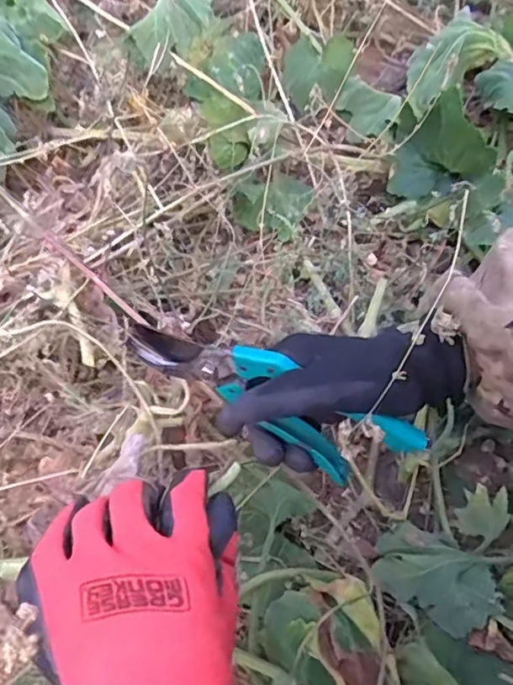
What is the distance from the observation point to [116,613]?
0.781 feet

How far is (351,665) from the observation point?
443 millimetres

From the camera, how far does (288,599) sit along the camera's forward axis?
1.674 feet

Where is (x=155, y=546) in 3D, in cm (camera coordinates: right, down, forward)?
(-4.7, 9.4, 25.3)

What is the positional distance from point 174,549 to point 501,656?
0.43m

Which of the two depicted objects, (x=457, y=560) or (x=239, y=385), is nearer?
(x=239, y=385)

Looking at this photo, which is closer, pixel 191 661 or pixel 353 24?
pixel 191 661

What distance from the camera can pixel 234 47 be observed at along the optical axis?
0.71 metres

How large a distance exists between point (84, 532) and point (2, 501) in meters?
0.42

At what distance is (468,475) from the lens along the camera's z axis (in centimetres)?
60.9

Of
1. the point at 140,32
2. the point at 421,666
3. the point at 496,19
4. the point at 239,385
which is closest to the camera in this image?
the point at 239,385

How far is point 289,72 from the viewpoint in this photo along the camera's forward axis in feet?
2.44

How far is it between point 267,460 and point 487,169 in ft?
1.46

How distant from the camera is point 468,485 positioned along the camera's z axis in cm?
60.9

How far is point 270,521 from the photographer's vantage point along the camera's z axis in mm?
549

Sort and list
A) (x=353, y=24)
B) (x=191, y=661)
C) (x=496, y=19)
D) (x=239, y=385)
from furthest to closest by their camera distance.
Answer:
1. (x=353, y=24)
2. (x=496, y=19)
3. (x=239, y=385)
4. (x=191, y=661)

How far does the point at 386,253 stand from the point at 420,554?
368 millimetres

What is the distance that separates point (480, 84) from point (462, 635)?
65.3 centimetres

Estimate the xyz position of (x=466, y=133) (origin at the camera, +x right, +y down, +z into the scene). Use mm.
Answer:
(222, -221, 579)

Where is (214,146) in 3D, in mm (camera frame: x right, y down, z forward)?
(-50, -231, 644)

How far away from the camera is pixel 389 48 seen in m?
0.89

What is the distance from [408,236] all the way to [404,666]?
1.568 feet

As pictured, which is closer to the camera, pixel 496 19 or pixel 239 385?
pixel 239 385
